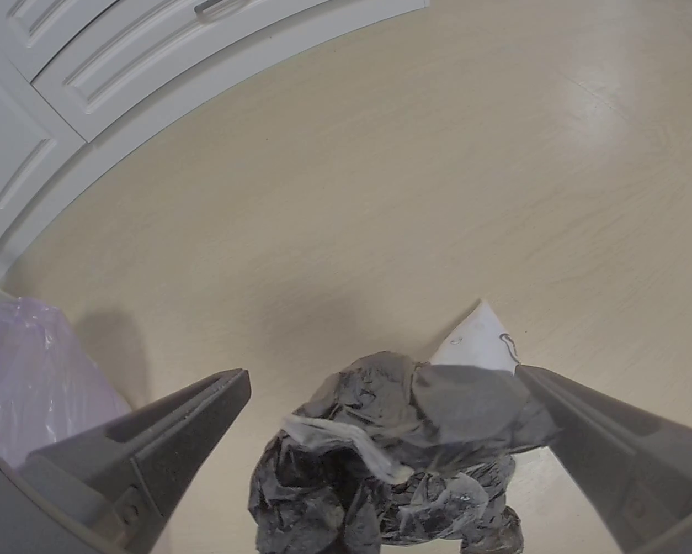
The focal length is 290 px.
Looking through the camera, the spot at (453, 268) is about 9.1 inches away.
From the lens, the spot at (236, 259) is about 12.1 inches away.
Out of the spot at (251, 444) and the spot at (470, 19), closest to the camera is the spot at (251, 444).
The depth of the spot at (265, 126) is 15.4 inches.
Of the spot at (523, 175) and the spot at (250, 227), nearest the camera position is the spot at (523, 175).
